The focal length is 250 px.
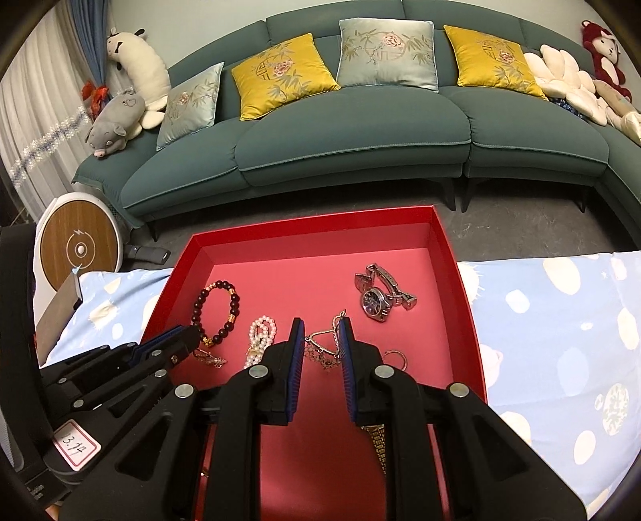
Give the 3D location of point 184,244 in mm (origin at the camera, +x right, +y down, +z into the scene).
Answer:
(-647, -73, 1046)

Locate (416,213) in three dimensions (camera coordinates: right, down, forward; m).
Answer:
(0.079, -0.039, 0.193)

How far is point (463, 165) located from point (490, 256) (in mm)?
294

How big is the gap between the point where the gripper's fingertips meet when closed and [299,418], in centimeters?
7.6

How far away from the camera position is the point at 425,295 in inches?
7.36

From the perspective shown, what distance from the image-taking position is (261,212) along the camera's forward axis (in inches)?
41.29

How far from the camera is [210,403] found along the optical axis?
65mm

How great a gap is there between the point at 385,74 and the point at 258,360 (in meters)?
1.016

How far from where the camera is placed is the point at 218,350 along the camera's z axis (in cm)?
19.4

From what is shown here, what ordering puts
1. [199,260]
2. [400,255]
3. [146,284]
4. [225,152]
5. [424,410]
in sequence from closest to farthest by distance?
[424,410], [400,255], [199,260], [146,284], [225,152]

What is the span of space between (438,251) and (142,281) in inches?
14.04

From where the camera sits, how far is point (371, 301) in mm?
182

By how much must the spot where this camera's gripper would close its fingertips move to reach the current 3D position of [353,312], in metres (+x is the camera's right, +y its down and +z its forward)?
(0.025, 0.006, 0.064)

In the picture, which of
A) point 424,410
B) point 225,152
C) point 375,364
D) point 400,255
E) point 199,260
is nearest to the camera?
point 424,410

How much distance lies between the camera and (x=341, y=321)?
0.118 metres

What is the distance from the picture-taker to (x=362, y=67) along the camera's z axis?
745 mm

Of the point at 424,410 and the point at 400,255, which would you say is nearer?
the point at 424,410

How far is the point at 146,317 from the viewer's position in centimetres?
24.0

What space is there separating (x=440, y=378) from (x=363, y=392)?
0.103 meters

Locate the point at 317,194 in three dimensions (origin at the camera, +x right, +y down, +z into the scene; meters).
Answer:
(-0.014, -0.280, 1.031)

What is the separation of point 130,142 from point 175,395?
55.62 inches

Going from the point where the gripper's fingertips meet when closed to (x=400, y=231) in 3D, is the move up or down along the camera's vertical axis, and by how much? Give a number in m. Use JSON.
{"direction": "up", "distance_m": 0.061}

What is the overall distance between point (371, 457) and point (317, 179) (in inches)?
27.51

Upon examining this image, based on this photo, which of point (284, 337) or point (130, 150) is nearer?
point (284, 337)

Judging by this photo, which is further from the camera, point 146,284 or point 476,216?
point 476,216

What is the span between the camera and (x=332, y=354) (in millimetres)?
172

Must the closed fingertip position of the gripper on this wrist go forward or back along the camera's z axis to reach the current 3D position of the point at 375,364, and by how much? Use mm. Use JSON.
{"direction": "back", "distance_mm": 44}
